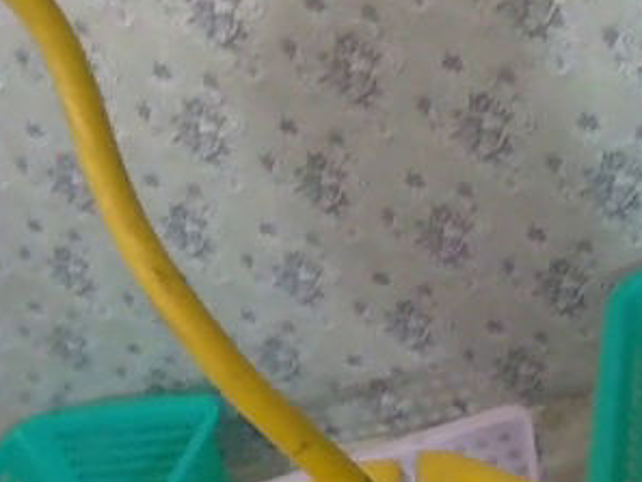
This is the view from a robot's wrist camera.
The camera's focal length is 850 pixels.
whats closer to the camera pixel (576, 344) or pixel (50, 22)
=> Pixel (50, 22), I think.
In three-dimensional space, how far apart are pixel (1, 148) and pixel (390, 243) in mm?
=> It's about 284 mm.
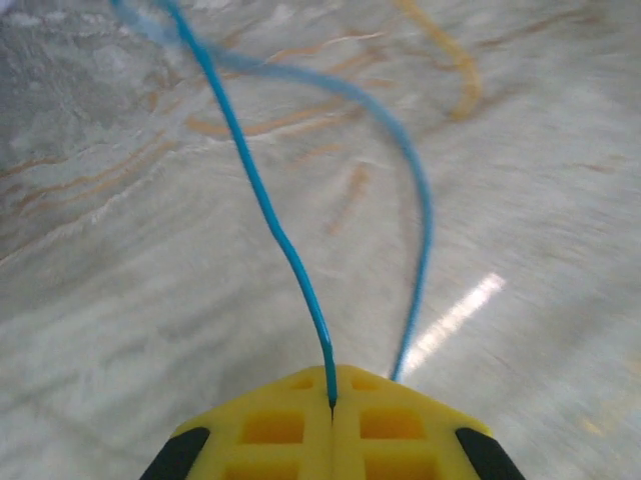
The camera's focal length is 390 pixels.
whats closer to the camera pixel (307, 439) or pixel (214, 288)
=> Pixel (307, 439), I think.
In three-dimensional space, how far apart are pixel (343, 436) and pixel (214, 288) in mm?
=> It's about 62 mm.
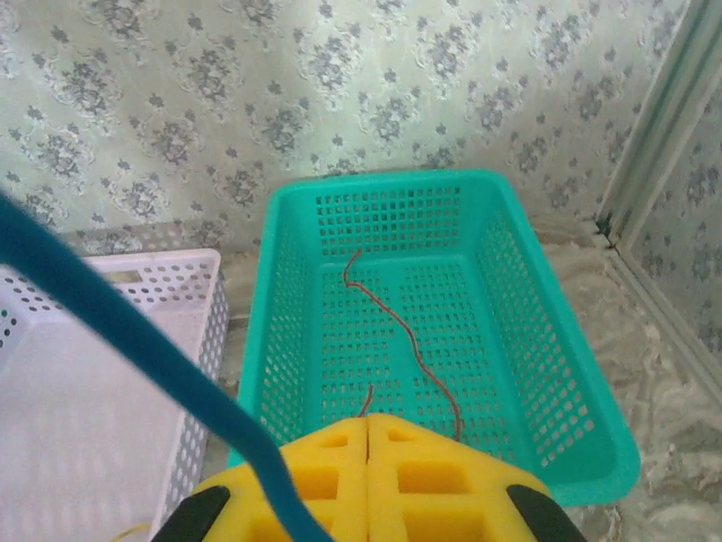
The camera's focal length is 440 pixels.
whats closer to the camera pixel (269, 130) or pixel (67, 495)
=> Pixel (67, 495), I think.
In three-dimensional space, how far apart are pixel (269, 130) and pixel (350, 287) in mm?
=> It's about 195 mm.
